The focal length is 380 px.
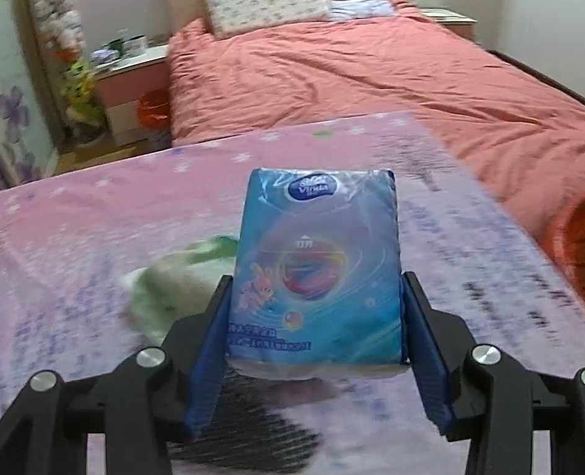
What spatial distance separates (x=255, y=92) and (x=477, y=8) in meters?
2.29

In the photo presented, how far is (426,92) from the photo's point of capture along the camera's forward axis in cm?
115.3

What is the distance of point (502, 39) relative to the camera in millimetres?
2481

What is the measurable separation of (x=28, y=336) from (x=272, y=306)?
304 millimetres

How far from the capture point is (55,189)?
0.44 metres

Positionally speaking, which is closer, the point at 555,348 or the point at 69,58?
the point at 555,348

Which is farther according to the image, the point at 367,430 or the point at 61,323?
the point at 61,323

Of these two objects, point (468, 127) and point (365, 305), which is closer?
point (365, 305)

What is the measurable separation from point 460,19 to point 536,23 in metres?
0.79

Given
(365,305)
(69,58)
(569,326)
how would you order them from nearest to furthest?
(365,305) → (569,326) → (69,58)

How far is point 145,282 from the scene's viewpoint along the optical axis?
27.1 cm

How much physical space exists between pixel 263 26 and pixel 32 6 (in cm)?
134.5

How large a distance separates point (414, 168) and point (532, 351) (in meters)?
0.25

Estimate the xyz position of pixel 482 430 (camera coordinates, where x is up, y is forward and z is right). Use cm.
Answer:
(-3.8, 5.9, 3.5)

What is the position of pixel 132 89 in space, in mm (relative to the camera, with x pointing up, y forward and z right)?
(742, 1746, -846)

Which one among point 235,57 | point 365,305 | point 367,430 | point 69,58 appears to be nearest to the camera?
point 365,305

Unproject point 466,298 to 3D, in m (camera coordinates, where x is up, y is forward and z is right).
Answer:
(-0.053, 0.285, 0.141)

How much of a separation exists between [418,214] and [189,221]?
0.753ft

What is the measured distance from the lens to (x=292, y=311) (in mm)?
103

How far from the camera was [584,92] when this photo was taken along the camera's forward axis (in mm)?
1946

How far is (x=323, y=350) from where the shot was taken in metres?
0.10

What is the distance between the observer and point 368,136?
47.5 cm

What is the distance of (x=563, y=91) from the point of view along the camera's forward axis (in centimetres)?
211.9
